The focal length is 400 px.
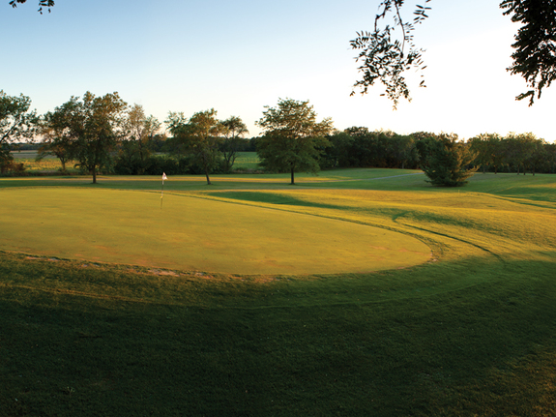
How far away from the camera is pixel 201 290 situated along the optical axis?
606cm

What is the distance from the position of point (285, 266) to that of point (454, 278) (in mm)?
3270

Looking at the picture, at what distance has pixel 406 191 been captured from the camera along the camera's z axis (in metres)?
41.2

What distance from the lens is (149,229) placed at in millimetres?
10961

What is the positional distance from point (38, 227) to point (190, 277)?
19.8 feet

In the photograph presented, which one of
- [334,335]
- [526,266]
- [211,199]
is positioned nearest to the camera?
[334,335]

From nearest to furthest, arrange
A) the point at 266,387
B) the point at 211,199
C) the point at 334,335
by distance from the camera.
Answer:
the point at 266,387
the point at 334,335
the point at 211,199

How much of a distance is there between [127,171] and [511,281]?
71.7 m

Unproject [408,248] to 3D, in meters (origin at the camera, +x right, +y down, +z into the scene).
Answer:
(3.50, 1.07, 11.17)

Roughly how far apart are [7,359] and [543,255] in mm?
12916

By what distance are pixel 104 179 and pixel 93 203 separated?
40.8m

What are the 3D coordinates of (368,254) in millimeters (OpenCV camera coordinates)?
(2141, 1107, 9795)

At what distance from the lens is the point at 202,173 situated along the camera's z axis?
7649 centimetres

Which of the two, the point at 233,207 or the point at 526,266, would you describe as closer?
the point at 526,266

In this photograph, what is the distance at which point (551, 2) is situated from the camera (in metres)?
5.10

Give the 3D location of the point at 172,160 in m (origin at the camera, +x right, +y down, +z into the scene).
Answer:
(-20.48, -9.33, 76.92)

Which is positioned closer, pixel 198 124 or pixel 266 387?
pixel 266 387

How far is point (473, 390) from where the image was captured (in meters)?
4.39

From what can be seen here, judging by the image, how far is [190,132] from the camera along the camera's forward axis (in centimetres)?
4669

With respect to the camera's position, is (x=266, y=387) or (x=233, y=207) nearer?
(x=266, y=387)

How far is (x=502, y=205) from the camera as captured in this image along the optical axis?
28.7 m

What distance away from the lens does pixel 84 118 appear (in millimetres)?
40387

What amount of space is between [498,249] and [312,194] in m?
17.7
